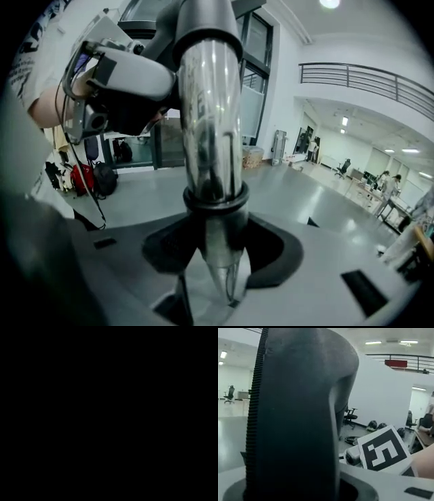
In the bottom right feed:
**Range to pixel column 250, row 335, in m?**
Pixel column 250, row 335 sits about 2.396 m away.

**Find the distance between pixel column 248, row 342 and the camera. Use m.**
Roughly 2.418 m.

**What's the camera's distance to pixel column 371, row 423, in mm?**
4382 mm.

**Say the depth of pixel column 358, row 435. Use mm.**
Somewhere near 3550 mm.

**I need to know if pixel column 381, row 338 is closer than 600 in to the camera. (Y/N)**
Y.

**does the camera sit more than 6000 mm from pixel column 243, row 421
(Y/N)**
N.

